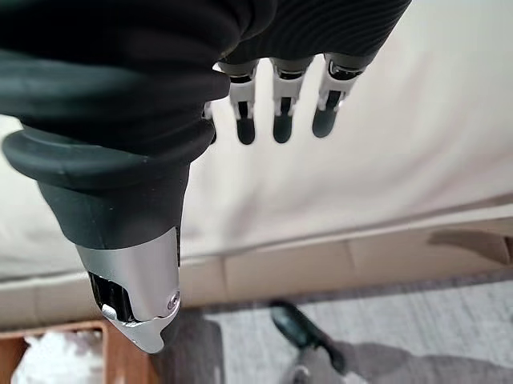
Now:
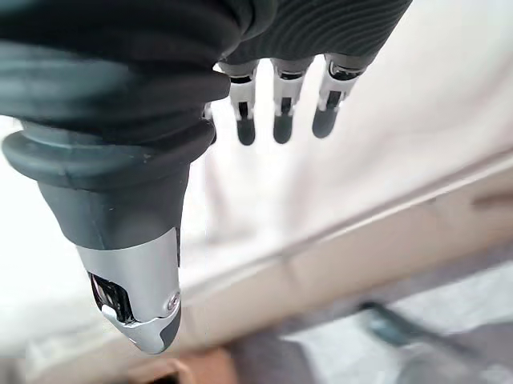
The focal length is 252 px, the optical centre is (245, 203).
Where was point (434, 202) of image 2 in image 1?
[346, 242]
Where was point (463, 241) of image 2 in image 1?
[357, 277]
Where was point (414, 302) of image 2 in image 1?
[316, 309]
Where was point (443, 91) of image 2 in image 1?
[370, 170]
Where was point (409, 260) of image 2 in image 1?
[315, 281]
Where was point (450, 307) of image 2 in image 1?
[341, 319]
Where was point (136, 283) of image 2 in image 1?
on the gripper
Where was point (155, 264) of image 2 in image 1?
on the gripper
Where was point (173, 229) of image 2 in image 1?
on the gripper
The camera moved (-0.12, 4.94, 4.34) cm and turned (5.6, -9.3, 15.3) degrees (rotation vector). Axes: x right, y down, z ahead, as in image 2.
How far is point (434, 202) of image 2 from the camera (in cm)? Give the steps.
Match in image 1: (346, 242)
Lens distortion: small
With the camera's turn undone = (346, 242) rotated by (-5.6, 9.3, -15.3) degrees = (410, 235)
Disparity in y = 235 − 202 = 33 px
Pixels from centre = 235 − 203 = 32 px
Depth = (focal length × move down − pixels from centre × move ahead) / disparity = (252 × 4.94 − 32 × 4.34) / 33 = (1244.88 − 138.88) / 33 = 1106 / 33 = 33.5 cm
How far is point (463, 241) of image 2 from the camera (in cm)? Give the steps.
Match in image 1: (357, 277)
Lens distortion: small
With the camera's turn undone = (357, 277) rotated by (-5.6, 9.3, -15.3) degrees = (436, 270)
Disparity in y = 270 − 241 = 29 px
Pixels from centre = 270 − 203 = 67 px
Depth = (focal length × move down − pixels from centre × move ahead) / disparity = (252 × 4.94 − 67 × 4.34) / 29 = (1244.88 − 290.78) / 29 = 954.1 / 29 = 32.9 cm
